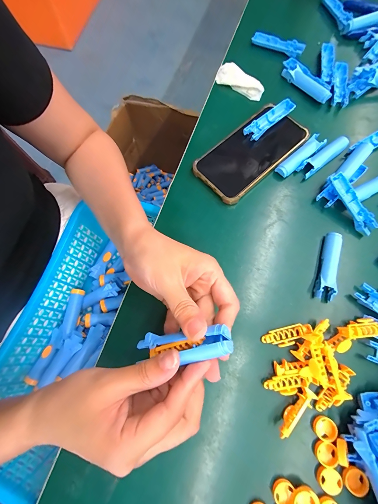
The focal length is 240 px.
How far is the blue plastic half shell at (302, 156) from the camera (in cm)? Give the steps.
Edges: (282, 177), (325, 139)
True span ≈ 7.3 cm
Apparent span = √((325 - 282)² + (177 - 139)²) = 57 px
Depth = focal length · true span / apparent span = 240 · 7.3 / 57 = 30.7 cm
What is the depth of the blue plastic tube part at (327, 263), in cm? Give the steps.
Edges: (336, 232), (323, 300)
True span ≈ 7.7 cm
Apparent span = √((336 - 323)² + (300 - 232)²) = 69 px
Depth = focal length · true span / apparent span = 240 · 7.7 / 69 = 26.8 cm
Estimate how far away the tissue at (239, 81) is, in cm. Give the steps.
Edges: (218, 69), (263, 92)
True span ≈ 7.1 cm
Apparent span = √((263 - 218)² + (92 - 69)²) = 51 px
Depth = focal length · true span / apparent span = 240 · 7.1 / 51 = 33.4 cm
